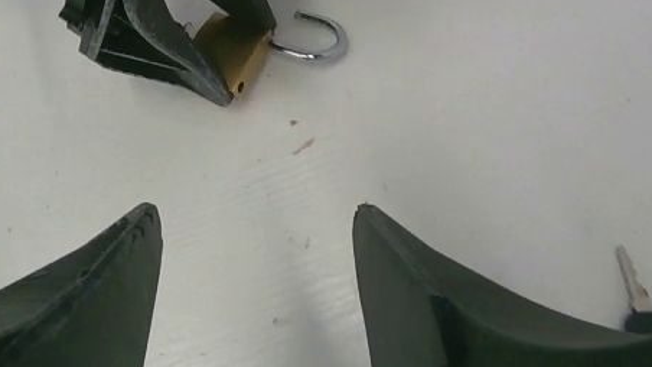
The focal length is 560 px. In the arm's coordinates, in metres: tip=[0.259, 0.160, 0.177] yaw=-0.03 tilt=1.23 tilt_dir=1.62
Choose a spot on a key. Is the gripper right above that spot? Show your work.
Key: at (644, 321)
Going straight down, the gripper lands at: (325, 283)
Offset right in the picture ≈ 0.147 m
Offset up in the picture ≈ -0.021 m
Picture right, in the arm's axes = (cos(yaw), sin(yaw)) = (cos(-0.03), sin(-0.03)) = (1.000, -0.030)
Picture up, in the arm's axes = (-sin(yaw), cos(yaw)) = (0.030, 1.000)
Move = offset right * picture right + offset up * picture up = 0.147 * (1.000, -0.030) + (-0.021) * (0.030, 1.000) = (0.146, -0.025) m
Target = tip + move = (0.259, 0.160) + (0.146, -0.025) = (0.405, 0.135) m
Length of the move = sqrt(0.146^2 + (-0.025)^2) = 0.148 m
Lined up (within 0.02 m)? 0.148 >= 0.02, so no
